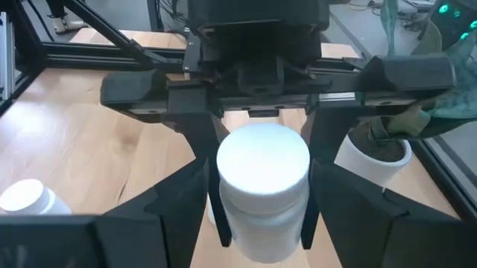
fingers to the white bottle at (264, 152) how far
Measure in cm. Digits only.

1.8

